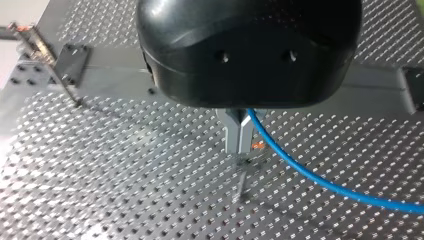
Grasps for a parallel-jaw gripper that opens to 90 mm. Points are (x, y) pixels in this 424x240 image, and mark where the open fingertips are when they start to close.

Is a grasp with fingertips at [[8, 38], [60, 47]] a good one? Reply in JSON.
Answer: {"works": true}

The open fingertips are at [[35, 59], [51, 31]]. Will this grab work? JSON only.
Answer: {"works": true}

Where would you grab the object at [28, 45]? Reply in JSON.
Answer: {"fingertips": [[24, 59], [43, 27]]}

